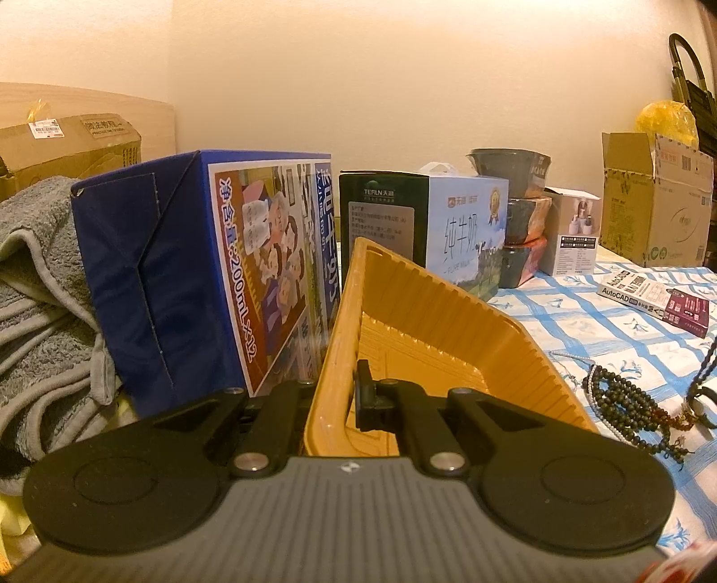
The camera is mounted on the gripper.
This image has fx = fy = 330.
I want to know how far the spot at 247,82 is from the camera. Roughly 1.05 m.
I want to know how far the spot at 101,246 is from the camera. Roughly 0.13 m.
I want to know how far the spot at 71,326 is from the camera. Roughly 0.15 m.
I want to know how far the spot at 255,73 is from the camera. Roughly 1.03 m.
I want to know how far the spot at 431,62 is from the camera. Roughly 1.00 m.
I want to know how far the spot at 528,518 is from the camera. Roughly 0.04 m.
